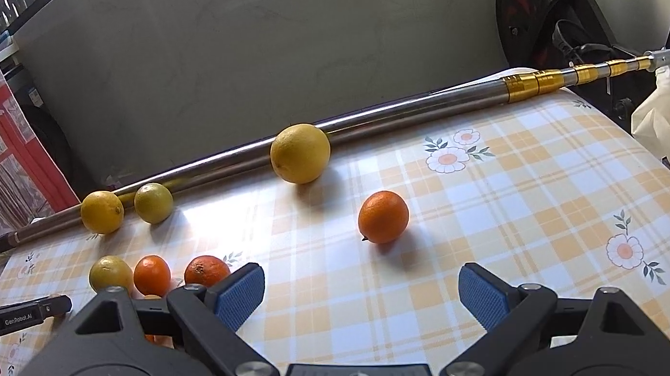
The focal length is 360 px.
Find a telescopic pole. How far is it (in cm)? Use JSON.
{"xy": [531, 84], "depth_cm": 36.3}
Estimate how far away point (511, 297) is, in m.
0.09
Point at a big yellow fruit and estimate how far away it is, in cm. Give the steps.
Position in the image: (299, 153)
Edge pixels: (270, 154), (330, 154)
Size in pixels = 330 - 270 = 60 px
Actual size ≈ 5.7 cm
Depth = focal length * actual size / size in pixels = 360 * 5.7 / 60 = 34.2 cm
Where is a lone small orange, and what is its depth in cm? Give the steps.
Position in the image: (383, 217)
Edge pixels: (374, 243), (392, 192)
Size in pixels = sqrt((392 - 374)^2 + (243 - 192)^2) = 54 px
Actual size ≈ 4.0 cm
Depth = focal length * actual size / size in pixels = 360 * 4.0 / 54 = 26.7 cm
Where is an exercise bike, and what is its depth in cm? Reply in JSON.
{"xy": [545, 5], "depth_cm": 80.9}
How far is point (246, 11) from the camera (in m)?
1.17
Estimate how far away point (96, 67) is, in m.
1.18
